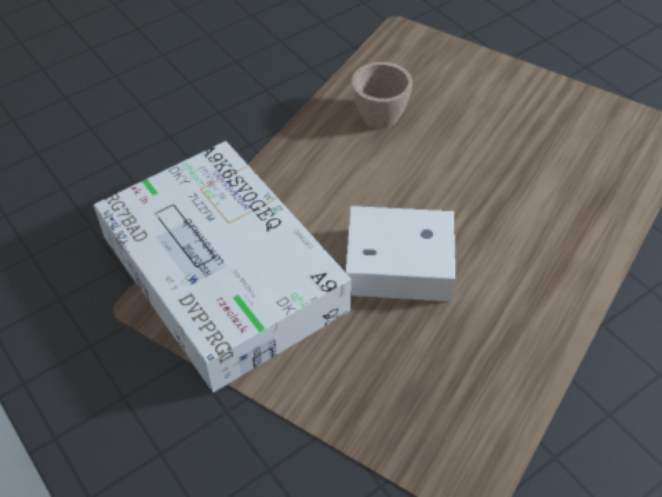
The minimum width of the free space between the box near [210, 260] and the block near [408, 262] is 0.6 cm.
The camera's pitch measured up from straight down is 39 deg.
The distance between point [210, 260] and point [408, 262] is 14.8 cm.
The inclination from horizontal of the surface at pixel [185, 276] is 0 deg.
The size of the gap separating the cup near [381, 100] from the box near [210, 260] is 12.5 cm.
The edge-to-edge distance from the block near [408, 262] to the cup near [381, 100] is 11.1 cm.
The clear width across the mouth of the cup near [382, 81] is 4.6 cm.
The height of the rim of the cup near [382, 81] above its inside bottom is 3.7 cm.
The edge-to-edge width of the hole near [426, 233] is 1.0 cm.
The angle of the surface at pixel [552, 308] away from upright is 90 deg.
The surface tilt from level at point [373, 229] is 0 deg.
